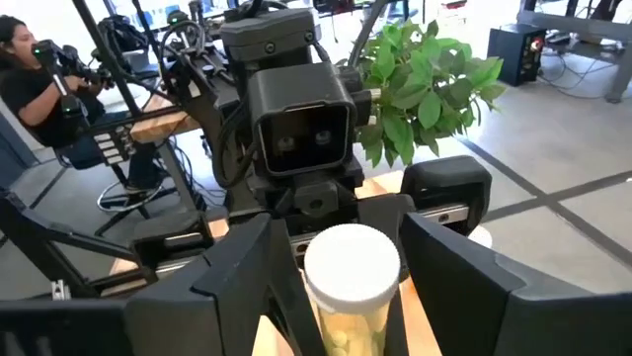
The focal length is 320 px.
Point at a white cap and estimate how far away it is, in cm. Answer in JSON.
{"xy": [352, 256], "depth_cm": 8.8}
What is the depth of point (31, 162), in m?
3.272
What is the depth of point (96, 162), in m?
1.936
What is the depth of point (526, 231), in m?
1.658
